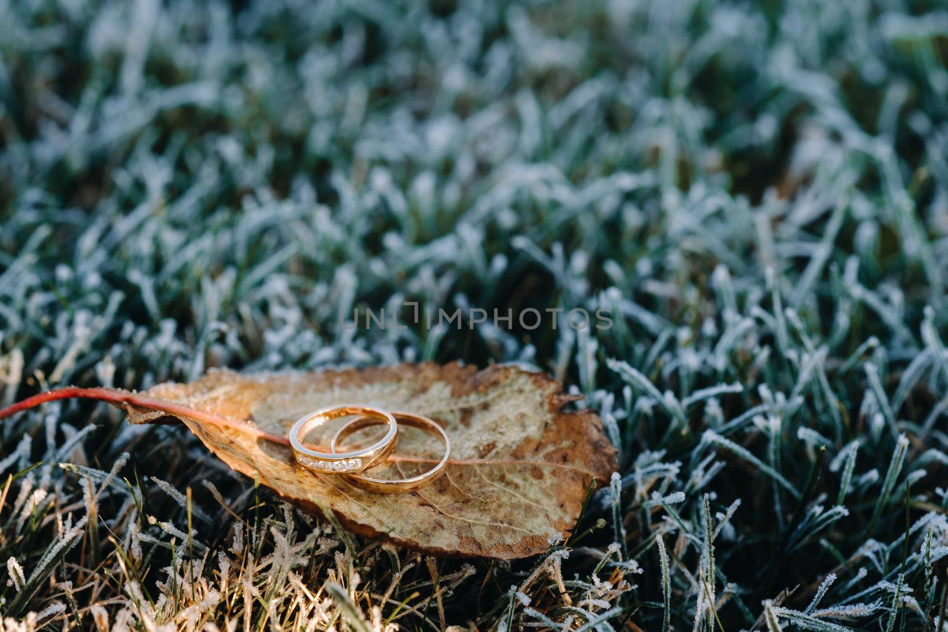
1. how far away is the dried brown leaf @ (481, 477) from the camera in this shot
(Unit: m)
It's 0.203 m away.
